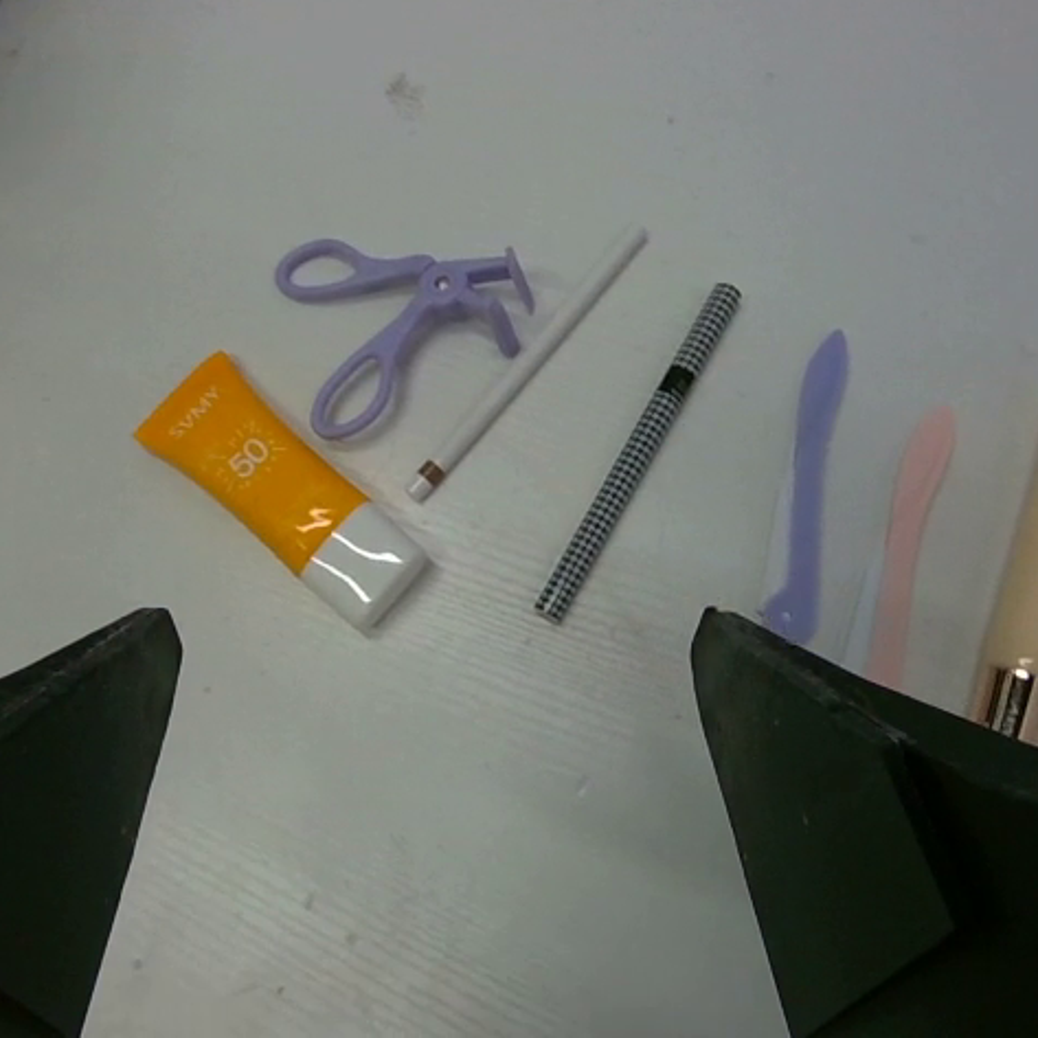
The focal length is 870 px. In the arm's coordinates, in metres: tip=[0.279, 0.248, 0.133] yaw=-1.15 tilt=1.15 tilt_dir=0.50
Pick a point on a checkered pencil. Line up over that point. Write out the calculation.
Checkered pencil: pixel (663, 407)
Going straight down, the gripper lands at: (510, 690)
Error right in the picture ≈ 0.053 m
Error up in the picture ≈ 0.090 m
Picture right, in the arm's axes = (cos(yaw), sin(yaw)) = (cos(-1.15), sin(-1.15)) = (0.408, -0.913)
Picture up, in the arm's axes = (-sin(yaw), cos(yaw)) = (0.913, 0.408)
Move = error right × picture right + error up × picture up = 0.053 × (0.408, -0.913) + 0.090 × (0.913, 0.408) = (0.104, -0.012) m
Goal = tip + move = (0.279, 0.248) + (0.104, -0.012) = (0.383, 0.236) m
Length of the move = √(0.104² + (-0.012)²) = 0.105 m
Lined up before the move (within 0.02 m)? 0.105 ≥ 0.02, so no
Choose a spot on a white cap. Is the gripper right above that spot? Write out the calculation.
White cap: pixel (365, 565)
Going straight down, the gripper lands at: (510, 690)
Error right in the picture ≈ -0.044 m
Error up in the picture ≈ 0.039 m
Picture right, in the arm's axes = (cos(yaw), sin(yaw)) = (cos(-1.15), sin(-1.15)) = (0.408, -0.913)
Picture up, in the arm's axes = (-sin(yaw), cos(yaw)) = (0.913, 0.408)
Move = error right × picture right + error up × picture up = -0.044 × (0.408, -0.913) + 0.039 × (0.913, 0.408) = (0.018, 0.056) m
Goal = tip + move = (0.279, 0.248) + (0.018, 0.056) = (0.297, 0.304) m
Length of the move = √(0.018² + 0.056²) = 0.059 m
Lined up (within 0.02 m)? 0.059 ≥ 0.02, so no
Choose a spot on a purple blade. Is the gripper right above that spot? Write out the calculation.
Purple blade: pixel (791, 611)
Going straight down, the gripper lands at: (510, 690)
Error right in the picture ≈ 0.086 m
Error up in the picture ≈ 0.022 m
Picture right, in the arm's axes = (cos(yaw), sin(yaw)) = (cos(-1.15), sin(-1.15)) = (0.408, -0.913)
Picture up, in the arm's axes = (-sin(yaw), cos(yaw)) = (0.913, 0.408)
Move = error right × picture right + error up × picture up = 0.086 × (0.408, -0.913) + 0.022 × (0.913, 0.408) = (0.055, -0.070) m
Goal = tip + move = (0.279, 0.248) + (0.055, -0.070) = (0.334, 0.178) m
Length of the move = √(0.055² + (-0.070)²) = 0.089 m
Lined up (within 0.02 m)? 0.089 ≥ 0.02, so no
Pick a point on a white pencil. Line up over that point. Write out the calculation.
White pencil: pixel (619, 253)
Going straight down, the gripper lands at: (510, 690)
Error right in the picture ≈ 0.044 m
Error up in the picture ≈ 0.150 m
Picture right, in the arm's axes = (cos(yaw), sin(yaw)) = (cos(-1.15), sin(-1.15)) = (0.408, -0.913)
Picture up, in the arm's axes = (-sin(yaw), cos(yaw)) = (0.913, 0.408)
Move = error right × picture right + error up × picture up = 0.044 × (0.408, -0.913) + 0.150 × (0.913, 0.408) = (0.155, 0.021) m
Goal = tip + move = (0.279, 0.248) + (0.155, 0.021) = (0.434, 0.269) m
Length of the move = √(0.155² + 0.021²) = 0.156 m
Lined up before the move (within 0.02 m)? 0.156 ≥ 0.02, so no
